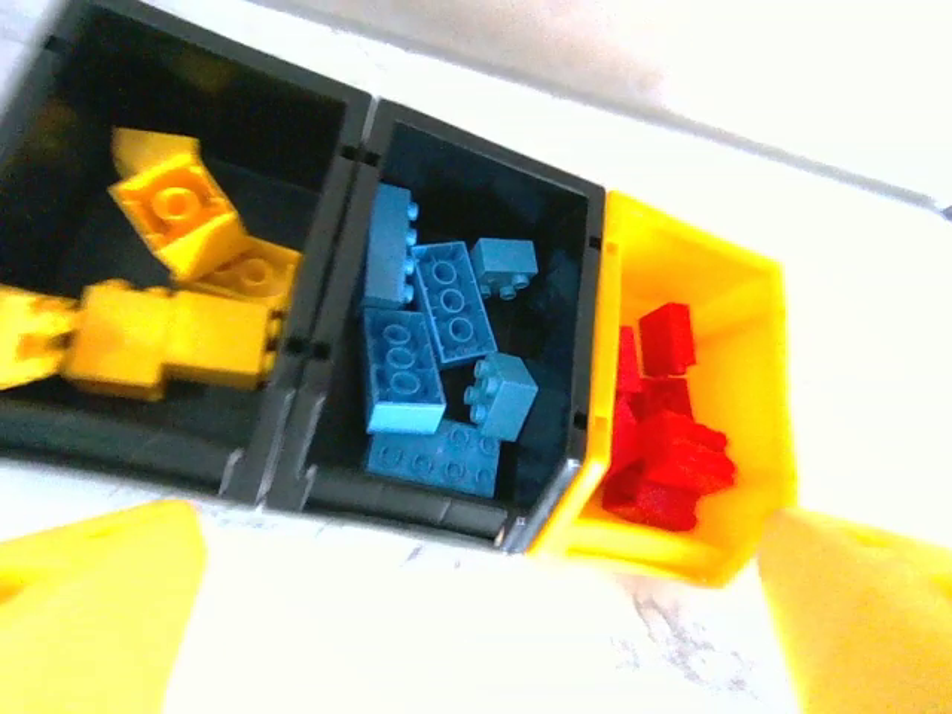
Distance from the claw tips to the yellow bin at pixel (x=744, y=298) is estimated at 0.29m.
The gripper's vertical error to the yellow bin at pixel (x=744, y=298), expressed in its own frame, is 0.06m down.
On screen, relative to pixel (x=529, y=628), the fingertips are higher.
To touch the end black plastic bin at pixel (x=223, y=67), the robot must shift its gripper 0.11m left, 0.06m up and 0.20m forward.
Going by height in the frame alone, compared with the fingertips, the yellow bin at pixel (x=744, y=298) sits higher.
